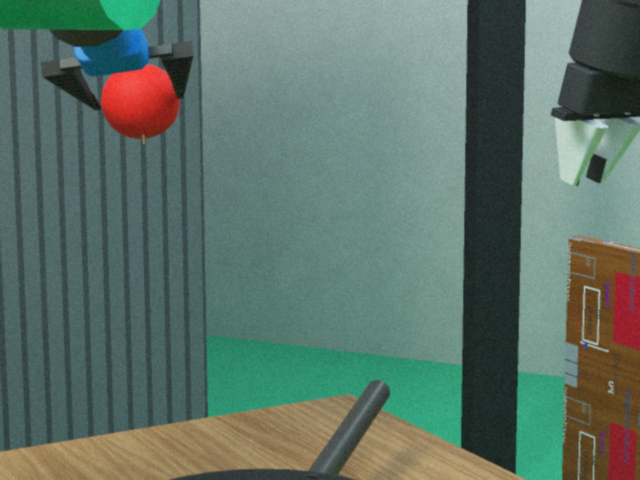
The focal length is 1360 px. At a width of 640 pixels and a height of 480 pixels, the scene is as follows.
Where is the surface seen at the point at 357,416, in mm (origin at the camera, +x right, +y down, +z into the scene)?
(32, 150, 1154)

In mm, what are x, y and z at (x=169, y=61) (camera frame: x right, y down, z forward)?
(-140, -166, 1264)

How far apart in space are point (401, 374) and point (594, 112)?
3.033 meters

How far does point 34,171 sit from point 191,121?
0.280 m

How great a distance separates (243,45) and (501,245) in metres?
1.541

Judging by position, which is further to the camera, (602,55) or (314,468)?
(314,468)

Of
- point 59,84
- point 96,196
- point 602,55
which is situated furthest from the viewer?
point 96,196

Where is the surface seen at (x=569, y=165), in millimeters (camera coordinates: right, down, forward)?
(174, -52, 947)

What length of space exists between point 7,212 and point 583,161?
138.2cm

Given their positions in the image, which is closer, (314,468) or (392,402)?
(314,468)

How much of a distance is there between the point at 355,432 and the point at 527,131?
278.0 centimetres

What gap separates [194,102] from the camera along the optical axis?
2.272 meters

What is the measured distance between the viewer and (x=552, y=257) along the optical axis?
151.40 inches

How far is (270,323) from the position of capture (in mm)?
4282

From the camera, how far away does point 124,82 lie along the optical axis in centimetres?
133.2

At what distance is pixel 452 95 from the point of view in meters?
3.899

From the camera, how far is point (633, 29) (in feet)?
2.933

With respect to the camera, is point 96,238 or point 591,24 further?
point 96,238

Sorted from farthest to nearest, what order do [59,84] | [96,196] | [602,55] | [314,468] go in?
[96,196]
[59,84]
[314,468]
[602,55]

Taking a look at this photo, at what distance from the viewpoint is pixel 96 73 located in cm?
124.0

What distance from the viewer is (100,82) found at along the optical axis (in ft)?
7.173

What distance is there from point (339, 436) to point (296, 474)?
0.066m

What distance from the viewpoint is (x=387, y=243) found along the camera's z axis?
4062mm
